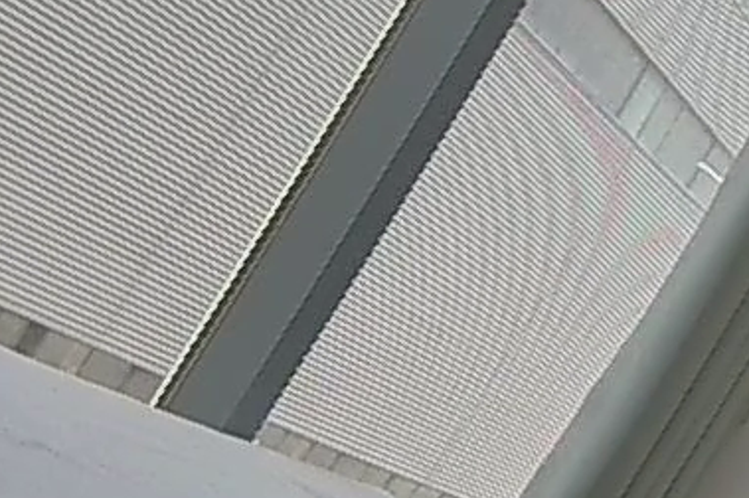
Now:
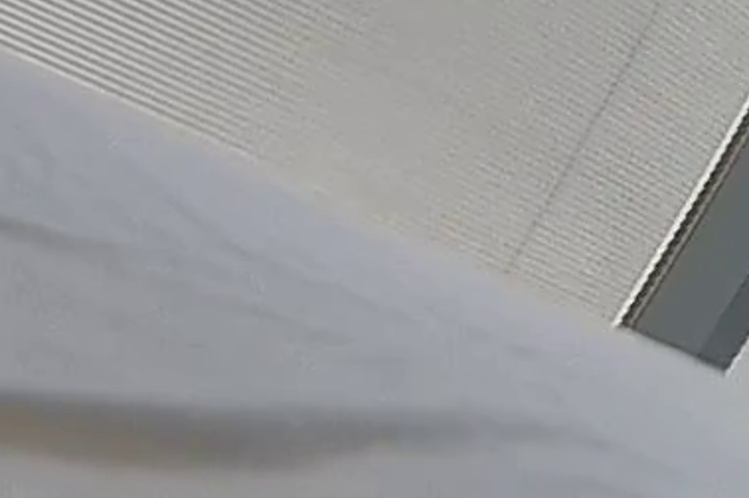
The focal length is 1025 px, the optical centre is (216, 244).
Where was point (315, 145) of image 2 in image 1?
out of view
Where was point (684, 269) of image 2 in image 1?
[218, 346]
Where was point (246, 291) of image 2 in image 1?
out of view
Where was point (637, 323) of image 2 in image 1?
[177, 393]
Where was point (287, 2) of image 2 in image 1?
out of view
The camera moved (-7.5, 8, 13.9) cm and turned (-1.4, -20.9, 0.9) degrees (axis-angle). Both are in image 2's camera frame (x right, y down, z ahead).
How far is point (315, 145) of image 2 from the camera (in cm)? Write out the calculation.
In image 1: out of view, so can't triangulate
Depth ≈ 120.7 cm
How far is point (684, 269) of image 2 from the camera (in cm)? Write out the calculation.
In image 1: (218, 346)
Lens distortion: too large to triangulate
Depth ≈ 133.4 cm
